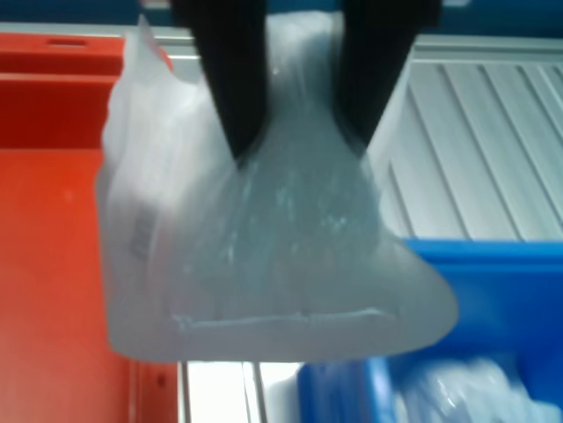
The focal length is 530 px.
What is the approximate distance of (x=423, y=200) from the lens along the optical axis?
38.9 cm

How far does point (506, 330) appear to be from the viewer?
0.283 meters

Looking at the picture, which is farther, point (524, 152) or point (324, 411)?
point (524, 152)

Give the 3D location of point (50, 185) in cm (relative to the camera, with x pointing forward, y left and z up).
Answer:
(33.9, 14.5, 1.3)

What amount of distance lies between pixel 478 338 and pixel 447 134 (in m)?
0.192

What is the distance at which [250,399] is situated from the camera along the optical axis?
29.2 centimetres

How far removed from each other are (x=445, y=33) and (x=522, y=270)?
356 mm

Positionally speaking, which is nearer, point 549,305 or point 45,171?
point 549,305

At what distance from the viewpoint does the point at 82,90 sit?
0.320m

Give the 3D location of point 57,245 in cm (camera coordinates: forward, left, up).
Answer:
(31.8, 13.2, -2.3)

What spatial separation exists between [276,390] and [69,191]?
6.95 inches

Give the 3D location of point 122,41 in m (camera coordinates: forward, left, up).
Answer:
(0.317, 0.093, 0.096)

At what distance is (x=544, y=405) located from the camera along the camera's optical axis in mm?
278

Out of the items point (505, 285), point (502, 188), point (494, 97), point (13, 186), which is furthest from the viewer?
point (494, 97)

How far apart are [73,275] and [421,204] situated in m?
0.237

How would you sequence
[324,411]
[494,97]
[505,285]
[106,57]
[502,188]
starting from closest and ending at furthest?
[505,285], [324,411], [106,57], [502,188], [494,97]

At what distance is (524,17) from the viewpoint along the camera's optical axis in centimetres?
54.7

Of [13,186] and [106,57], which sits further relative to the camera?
[13,186]

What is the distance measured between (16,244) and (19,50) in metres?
0.110

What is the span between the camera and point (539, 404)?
10.92 inches

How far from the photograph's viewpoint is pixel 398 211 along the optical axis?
1.244ft

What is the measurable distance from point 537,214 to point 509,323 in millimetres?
154

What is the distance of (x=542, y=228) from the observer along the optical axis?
1.292ft
